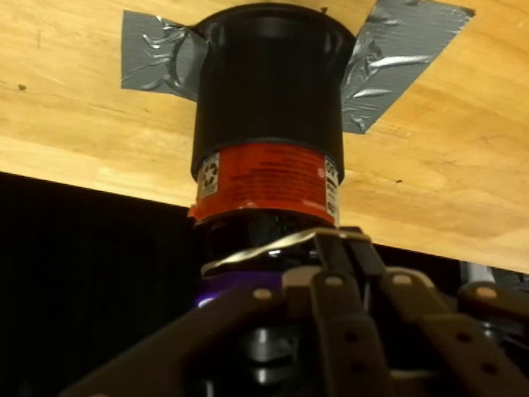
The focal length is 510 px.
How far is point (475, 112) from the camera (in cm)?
32.9
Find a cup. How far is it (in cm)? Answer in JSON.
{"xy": [269, 87], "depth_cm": 24.2}
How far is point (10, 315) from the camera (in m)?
0.666
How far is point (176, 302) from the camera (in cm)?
74.0
